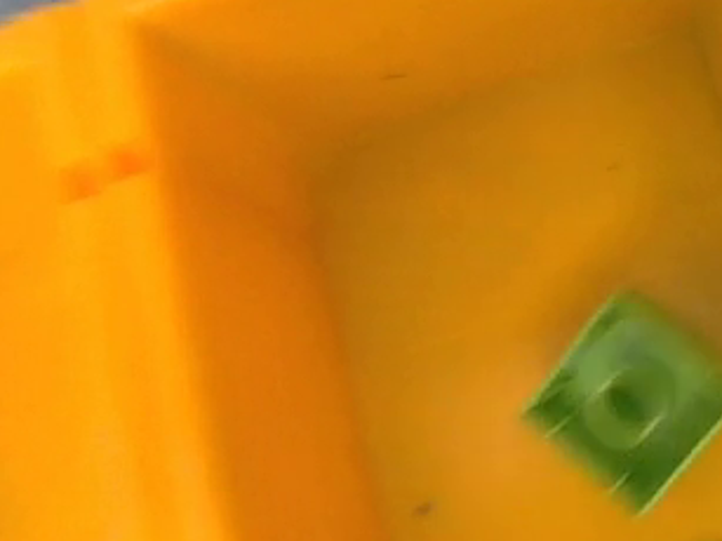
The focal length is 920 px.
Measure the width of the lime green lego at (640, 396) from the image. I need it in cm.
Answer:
3 cm
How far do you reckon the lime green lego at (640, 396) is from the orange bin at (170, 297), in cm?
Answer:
9 cm
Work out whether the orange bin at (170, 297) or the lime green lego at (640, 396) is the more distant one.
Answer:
the lime green lego
